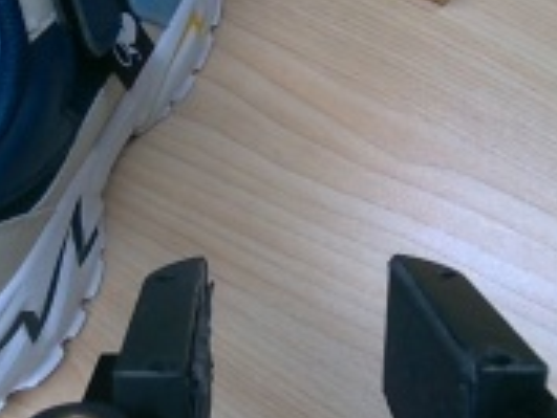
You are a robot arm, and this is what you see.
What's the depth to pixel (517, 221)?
23.0 centimeters

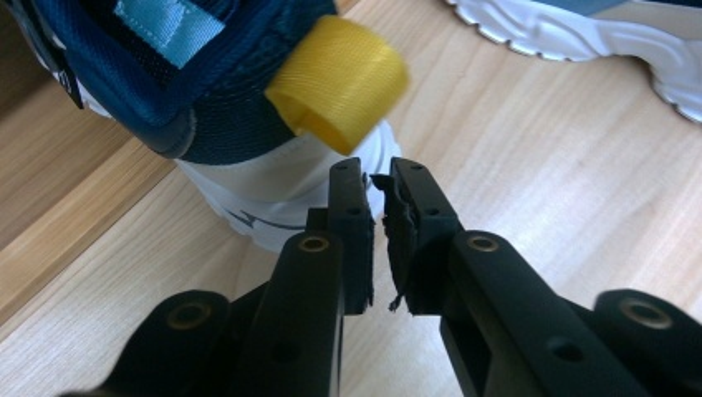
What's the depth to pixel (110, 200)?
16.2 centimeters

